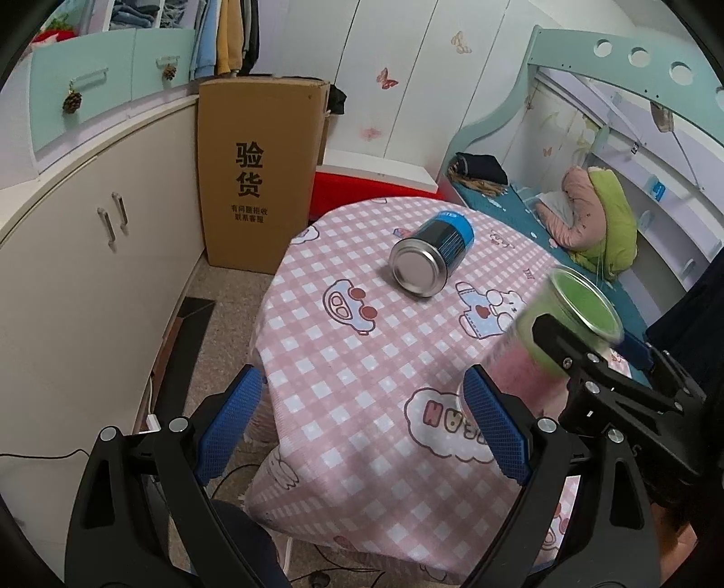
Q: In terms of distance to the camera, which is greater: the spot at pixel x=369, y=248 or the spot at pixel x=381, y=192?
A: The spot at pixel x=381, y=192.
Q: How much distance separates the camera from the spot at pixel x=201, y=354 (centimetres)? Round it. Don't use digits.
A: Eighty-six centimetres.
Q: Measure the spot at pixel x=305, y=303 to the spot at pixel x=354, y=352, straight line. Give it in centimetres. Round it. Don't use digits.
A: Six centimetres.
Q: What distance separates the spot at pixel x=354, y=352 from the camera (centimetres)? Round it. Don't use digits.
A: Twenty-three centimetres.
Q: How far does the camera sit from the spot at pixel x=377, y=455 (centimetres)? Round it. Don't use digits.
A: Seventeen centimetres.
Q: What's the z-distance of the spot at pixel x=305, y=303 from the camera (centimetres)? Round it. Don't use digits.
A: Twenty-five centimetres.
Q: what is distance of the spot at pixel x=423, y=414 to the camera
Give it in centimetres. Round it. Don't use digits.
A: Twenty centimetres.
